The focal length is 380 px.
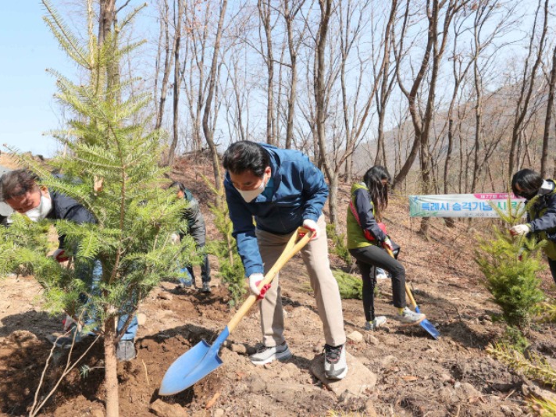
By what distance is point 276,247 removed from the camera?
3.08 m

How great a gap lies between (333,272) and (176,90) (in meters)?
12.3

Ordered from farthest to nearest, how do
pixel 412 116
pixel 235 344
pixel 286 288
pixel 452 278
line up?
pixel 412 116 → pixel 452 278 → pixel 286 288 → pixel 235 344

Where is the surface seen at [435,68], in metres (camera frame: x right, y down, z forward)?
(3.94, -3.50, 9.52)

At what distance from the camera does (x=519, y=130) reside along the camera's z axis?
1562 cm

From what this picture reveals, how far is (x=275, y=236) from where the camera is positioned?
305cm

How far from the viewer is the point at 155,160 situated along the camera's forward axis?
87.1 inches

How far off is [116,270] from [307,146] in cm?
1990

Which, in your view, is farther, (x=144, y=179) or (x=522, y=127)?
(x=522, y=127)

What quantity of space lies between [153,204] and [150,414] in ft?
4.32

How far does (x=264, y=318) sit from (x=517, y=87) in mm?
19832

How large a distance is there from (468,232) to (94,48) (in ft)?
41.7

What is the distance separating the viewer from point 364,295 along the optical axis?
4.17 meters

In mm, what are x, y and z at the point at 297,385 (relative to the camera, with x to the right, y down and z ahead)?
(145, 1286, 2780)

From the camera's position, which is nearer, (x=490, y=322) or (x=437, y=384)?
(x=437, y=384)

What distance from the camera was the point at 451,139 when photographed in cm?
1568

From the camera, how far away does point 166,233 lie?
7.62 feet

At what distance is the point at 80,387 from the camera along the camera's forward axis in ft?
8.37

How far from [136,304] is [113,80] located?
131cm

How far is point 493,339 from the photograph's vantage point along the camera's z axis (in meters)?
3.83

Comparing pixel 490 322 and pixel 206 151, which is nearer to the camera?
pixel 490 322

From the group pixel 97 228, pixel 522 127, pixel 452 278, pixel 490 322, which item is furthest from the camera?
pixel 522 127

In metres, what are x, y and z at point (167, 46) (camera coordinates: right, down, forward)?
(-4.56, -6.69, 15.85)
